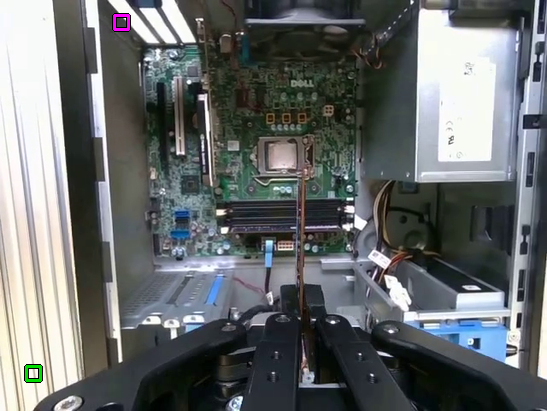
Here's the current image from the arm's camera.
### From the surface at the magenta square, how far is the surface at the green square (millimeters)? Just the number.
441

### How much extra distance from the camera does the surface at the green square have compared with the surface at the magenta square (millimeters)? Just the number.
116

